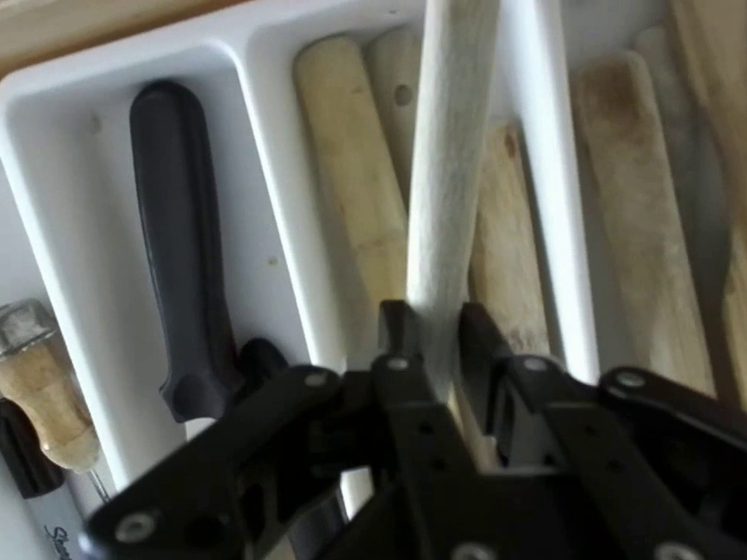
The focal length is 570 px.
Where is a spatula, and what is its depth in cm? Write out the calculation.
Location: (453, 171)
Opposite edges: (410, 196), (477, 201)
Size in the image = sqrt((477 - 410)**2 + (201 - 196)**2) = 67 px
Real size ~ 1.8 cm
Distance from the camera = focal length * real size / size in the image = 570 * 1.8 / 67 = 15.3 cm
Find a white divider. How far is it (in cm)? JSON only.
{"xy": [292, 222], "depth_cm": 20.3}
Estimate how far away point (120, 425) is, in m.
0.242
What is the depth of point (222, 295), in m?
0.235
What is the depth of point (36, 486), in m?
0.290
